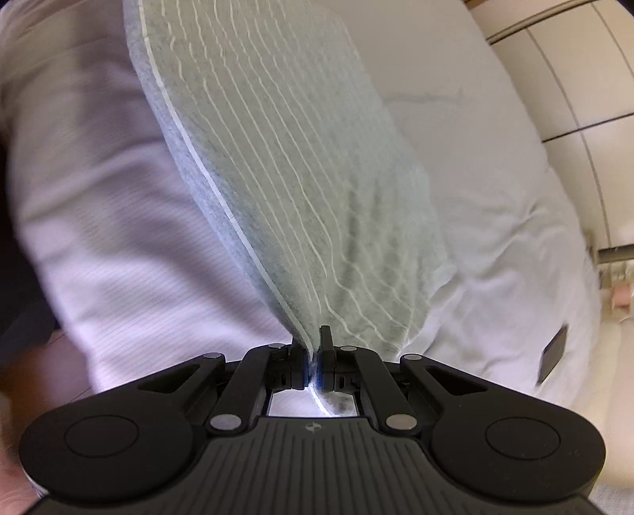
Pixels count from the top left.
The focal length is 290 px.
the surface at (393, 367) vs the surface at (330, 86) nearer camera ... the surface at (393, 367)
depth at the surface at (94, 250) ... 14 centimeters
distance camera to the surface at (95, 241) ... 15 centimeters
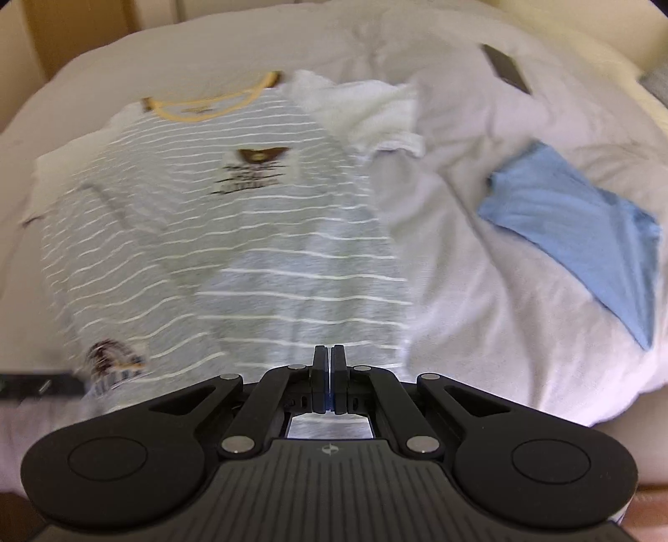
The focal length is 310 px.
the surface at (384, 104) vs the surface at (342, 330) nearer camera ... the surface at (342, 330)
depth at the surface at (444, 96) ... 40 centimeters
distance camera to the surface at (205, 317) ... 23 centimeters
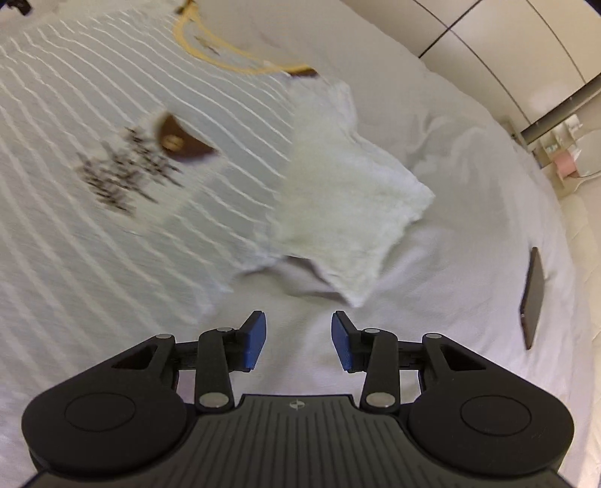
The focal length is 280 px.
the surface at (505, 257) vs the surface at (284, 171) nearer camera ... the surface at (284, 171)
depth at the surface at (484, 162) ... 42 centimeters
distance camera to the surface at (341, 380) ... 21 centimeters
